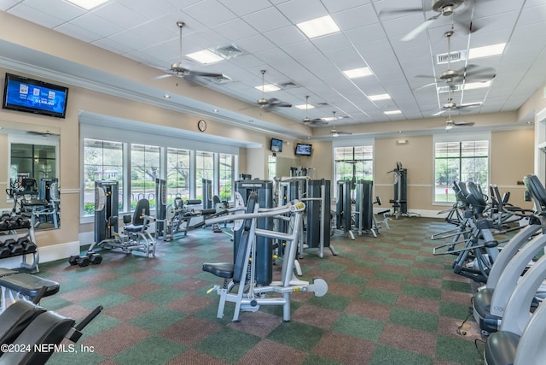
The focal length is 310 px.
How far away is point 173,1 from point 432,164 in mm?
10606

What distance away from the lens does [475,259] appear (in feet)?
15.6

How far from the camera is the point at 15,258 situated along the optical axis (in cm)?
466

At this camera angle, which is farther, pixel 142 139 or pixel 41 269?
pixel 142 139

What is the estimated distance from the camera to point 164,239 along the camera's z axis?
688 centimetres

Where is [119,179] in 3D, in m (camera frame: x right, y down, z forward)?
(-3.75, -0.08, 7.44)

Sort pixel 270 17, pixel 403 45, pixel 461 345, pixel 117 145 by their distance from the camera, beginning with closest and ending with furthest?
pixel 461 345
pixel 270 17
pixel 403 45
pixel 117 145

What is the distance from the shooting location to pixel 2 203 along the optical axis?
4668 mm

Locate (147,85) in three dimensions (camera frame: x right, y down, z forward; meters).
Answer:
(-2.46, -1.89, 5.98)

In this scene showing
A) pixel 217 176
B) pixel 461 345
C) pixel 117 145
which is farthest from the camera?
pixel 217 176

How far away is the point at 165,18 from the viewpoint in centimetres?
420

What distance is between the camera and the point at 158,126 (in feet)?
23.8

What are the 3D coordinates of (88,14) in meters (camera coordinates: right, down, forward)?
(-2.47, -2.24, 4.08)

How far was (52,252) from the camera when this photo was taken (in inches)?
204

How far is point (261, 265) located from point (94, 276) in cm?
266

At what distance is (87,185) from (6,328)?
6290 millimetres

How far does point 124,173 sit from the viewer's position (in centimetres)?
751

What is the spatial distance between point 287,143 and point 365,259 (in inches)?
304

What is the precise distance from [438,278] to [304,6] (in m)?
4.17

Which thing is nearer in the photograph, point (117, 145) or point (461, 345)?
point (461, 345)

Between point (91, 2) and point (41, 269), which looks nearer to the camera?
point (91, 2)

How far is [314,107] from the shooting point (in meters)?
9.27

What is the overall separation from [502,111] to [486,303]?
9426 millimetres
